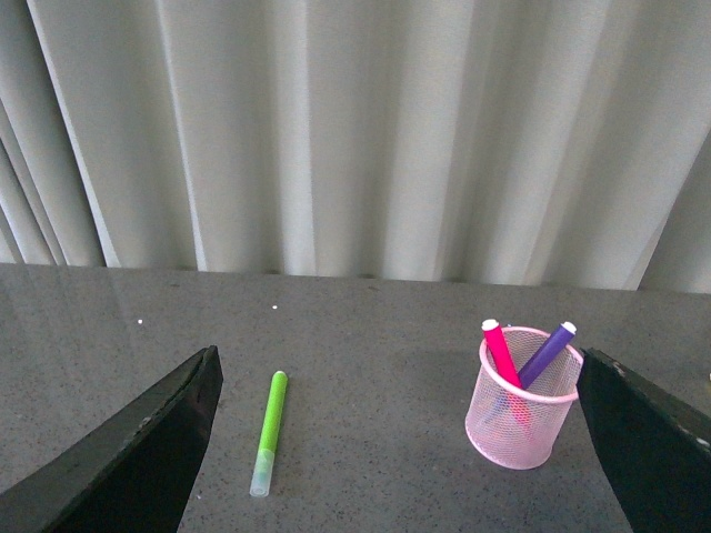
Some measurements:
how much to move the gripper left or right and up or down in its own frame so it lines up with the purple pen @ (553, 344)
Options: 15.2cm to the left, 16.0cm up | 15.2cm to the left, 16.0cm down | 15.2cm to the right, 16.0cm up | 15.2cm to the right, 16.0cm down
15.2cm to the right, 16.0cm down

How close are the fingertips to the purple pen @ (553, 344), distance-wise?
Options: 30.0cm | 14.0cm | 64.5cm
30.0cm

